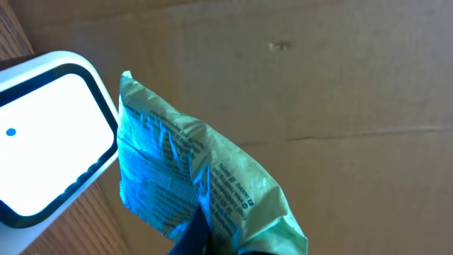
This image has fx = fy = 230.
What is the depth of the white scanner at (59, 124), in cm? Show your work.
True span ~ 9.7 cm
Edge pixels: (59, 51), (59, 214)
Span in pixels = 214 - 51 = 163 px
Depth = focal length * true span / span in pixels = 230 * 9.7 / 163 = 13.7 cm
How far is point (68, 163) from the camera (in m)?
0.14
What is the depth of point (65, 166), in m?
0.14
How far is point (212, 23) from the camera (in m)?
0.20
